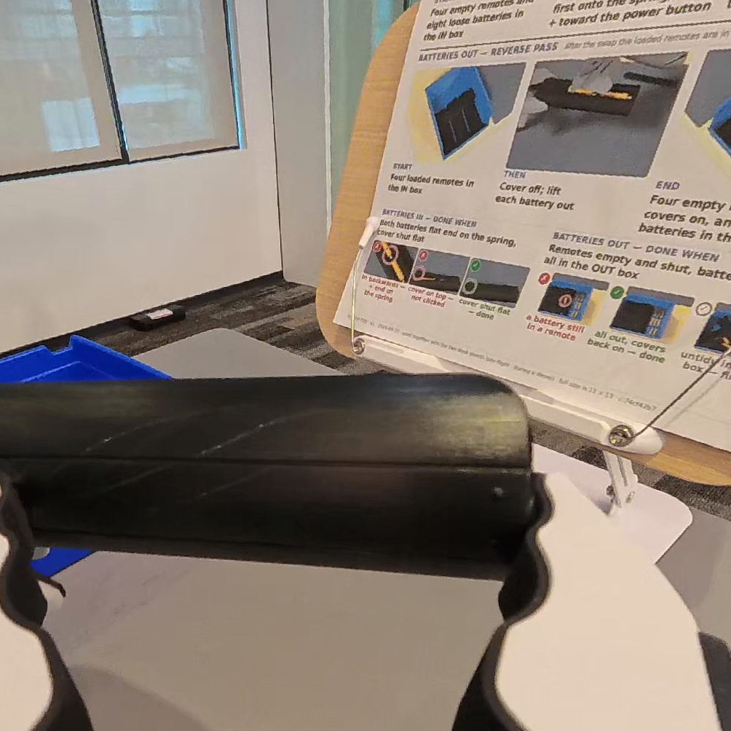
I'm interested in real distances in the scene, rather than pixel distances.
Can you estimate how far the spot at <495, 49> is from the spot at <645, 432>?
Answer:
25.0 centimeters
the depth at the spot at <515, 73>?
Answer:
41.3 centimeters
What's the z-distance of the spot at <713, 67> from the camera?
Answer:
34.9 centimeters
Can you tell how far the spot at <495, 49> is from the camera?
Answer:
42.4 centimeters
